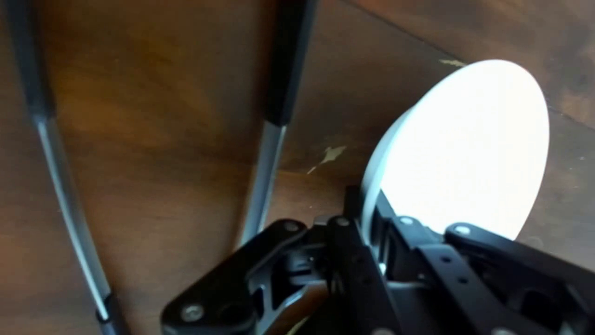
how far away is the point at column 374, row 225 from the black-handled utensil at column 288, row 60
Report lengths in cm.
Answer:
They're about 7.6 centimetres apart.
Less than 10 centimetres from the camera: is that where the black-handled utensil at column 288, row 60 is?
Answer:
no
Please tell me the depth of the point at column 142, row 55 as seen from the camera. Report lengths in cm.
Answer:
12.4 centimetres or so.
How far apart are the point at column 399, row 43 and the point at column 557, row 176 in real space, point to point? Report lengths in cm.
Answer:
I get 20.2 centimetres.
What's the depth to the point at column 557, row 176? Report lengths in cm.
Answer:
The camera is 27.6 centimetres from the point at column 557, row 176.
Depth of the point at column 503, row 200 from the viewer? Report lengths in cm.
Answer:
The camera is 21.1 centimetres from the point at column 503, row 200.
